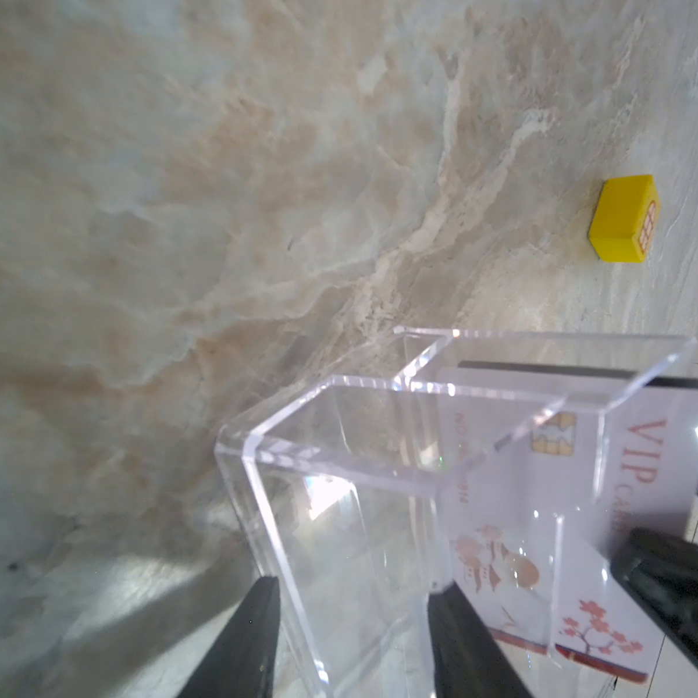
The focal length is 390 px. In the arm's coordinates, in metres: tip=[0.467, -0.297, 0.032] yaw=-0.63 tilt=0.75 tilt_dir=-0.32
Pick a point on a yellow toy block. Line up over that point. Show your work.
Yellow toy block: at (627, 212)
Spot straight below the gripper: (303, 555)
Offset right in the image ≈ 0.186 m
Offset up in the image ≈ 0.095 m
Image right, in the arm's axes = (cos(yaw), sin(yaw)) = (cos(-0.63), sin(-0.63)) = (0.808, -0.589)
Image up, in the arm's axes = (-sin(yaw), cos(yaw)) = (0.589, 0.808)
Move = offset right × image right + offset up × image up = 0.186 × (0.808, -0.589) + 0.095 × (0.589, 0.808) = (0.206, -0.033) m
Target = tip + move = (0.467, -0.297) + (0.206, -0.033) = (0.673, -0.330) m
Distance to move = √(0.206² + (-0.033)²) = 0.209 m
Already lined up (within 0.02 m)? 0.209 ≥ 0.02, so no
